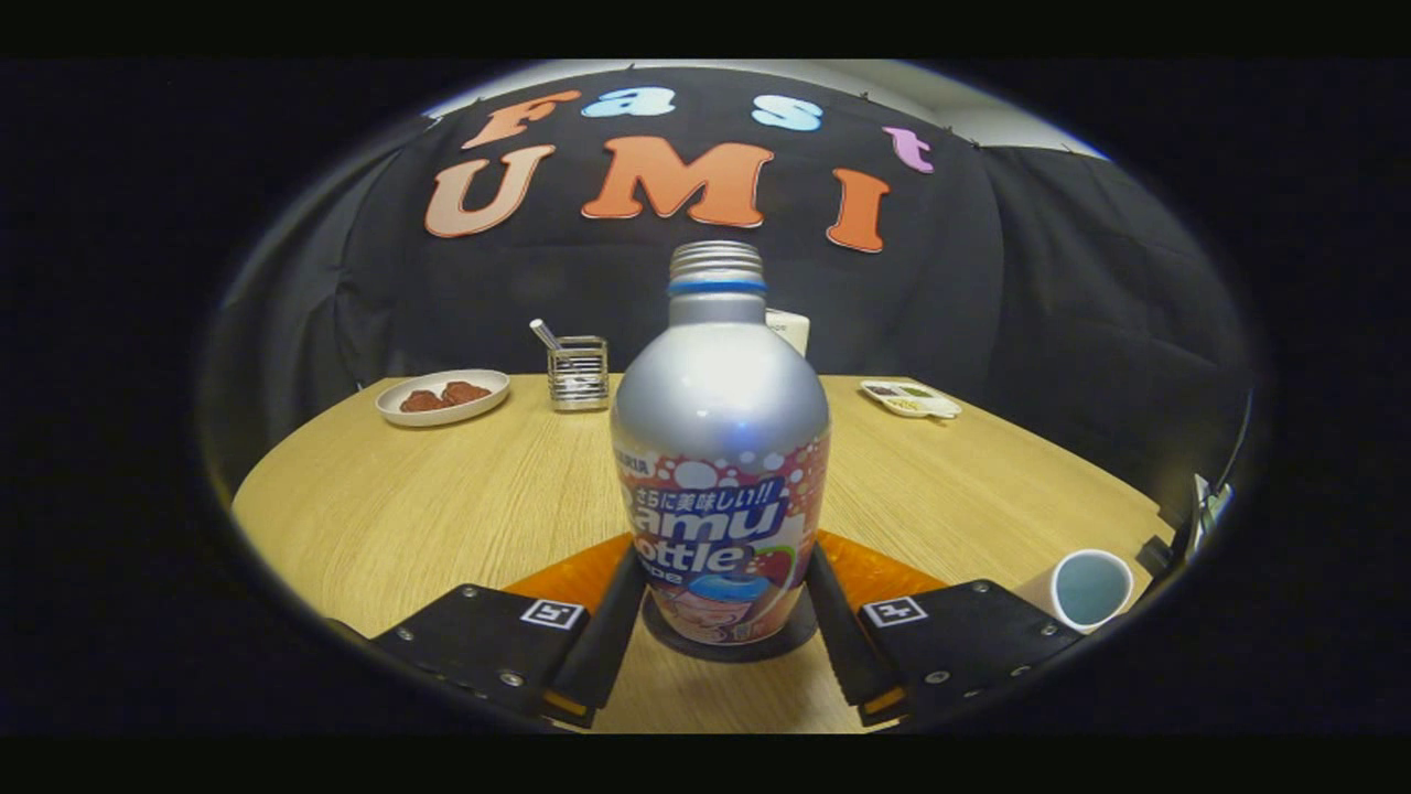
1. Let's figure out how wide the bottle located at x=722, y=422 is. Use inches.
~2.3 inches
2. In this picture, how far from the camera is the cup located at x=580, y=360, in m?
~0.388 metres
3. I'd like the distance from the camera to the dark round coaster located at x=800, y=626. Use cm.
~13.4 centimetres
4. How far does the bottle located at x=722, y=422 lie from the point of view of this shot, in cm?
~8.2 centimetres
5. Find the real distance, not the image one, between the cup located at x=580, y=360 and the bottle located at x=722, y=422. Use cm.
~34.9 centimetres
